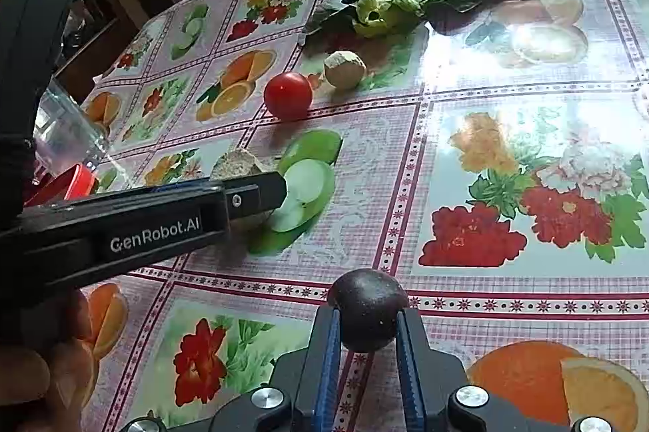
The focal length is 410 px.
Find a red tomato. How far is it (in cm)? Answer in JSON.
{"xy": [288, 92], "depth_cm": 24.5}
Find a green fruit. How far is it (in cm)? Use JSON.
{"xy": [318, 144], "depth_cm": 23.6}
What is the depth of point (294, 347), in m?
0.156
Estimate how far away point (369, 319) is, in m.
0.119
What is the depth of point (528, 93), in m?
0.195
